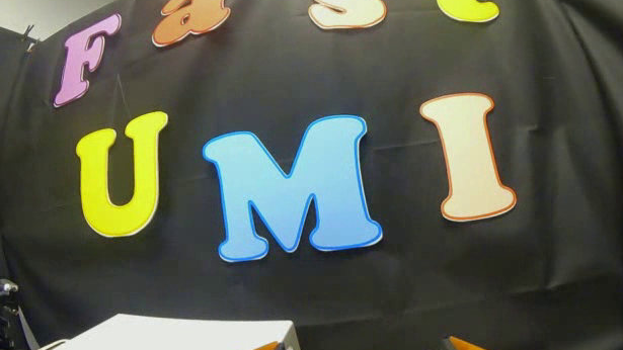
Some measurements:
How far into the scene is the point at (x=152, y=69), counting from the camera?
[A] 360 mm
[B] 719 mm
[B] 719 mm
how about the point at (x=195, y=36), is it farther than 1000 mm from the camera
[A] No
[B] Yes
[A] No
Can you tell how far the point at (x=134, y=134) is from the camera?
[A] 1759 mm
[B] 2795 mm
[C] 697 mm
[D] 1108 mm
[C] 697 mm
